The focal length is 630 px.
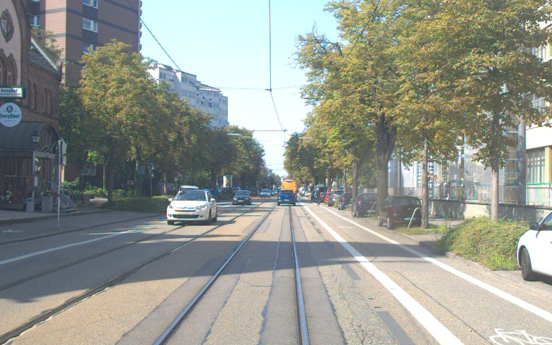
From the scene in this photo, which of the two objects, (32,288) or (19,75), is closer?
(32,288)

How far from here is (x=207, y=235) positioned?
21674mm

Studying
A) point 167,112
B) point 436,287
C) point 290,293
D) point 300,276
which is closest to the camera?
point 290,293

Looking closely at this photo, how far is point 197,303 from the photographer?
28.5 ft

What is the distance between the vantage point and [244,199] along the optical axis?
62.9 metres

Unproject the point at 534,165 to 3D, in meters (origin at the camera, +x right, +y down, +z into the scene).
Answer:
(19.38, -0.52, 46.49)

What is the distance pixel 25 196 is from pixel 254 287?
2507cm

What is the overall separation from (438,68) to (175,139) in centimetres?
3555

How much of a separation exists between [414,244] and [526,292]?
31.6 ft

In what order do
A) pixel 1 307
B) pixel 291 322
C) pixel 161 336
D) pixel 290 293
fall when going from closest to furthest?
pixel 161 336 → pixel 291 322 → pixel 1 307 → pixel 290 293

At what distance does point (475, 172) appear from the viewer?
49505mm

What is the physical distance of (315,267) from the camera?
41.6ft

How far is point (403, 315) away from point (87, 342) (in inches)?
147

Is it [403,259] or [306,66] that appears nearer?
[403,259]

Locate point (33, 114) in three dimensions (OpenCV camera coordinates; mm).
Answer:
(-14016, -3230, 37700)

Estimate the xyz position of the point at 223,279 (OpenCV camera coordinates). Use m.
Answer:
(-0.90, 1.76, 11.00)

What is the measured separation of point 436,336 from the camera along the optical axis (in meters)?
6.58

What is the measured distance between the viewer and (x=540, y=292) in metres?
10.2

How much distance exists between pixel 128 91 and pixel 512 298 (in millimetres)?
35500

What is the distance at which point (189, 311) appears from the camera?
815 centimetres

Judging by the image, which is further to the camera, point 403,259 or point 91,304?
point 403,259

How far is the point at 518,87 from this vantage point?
14.4 metres

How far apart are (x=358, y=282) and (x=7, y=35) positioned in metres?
29.2
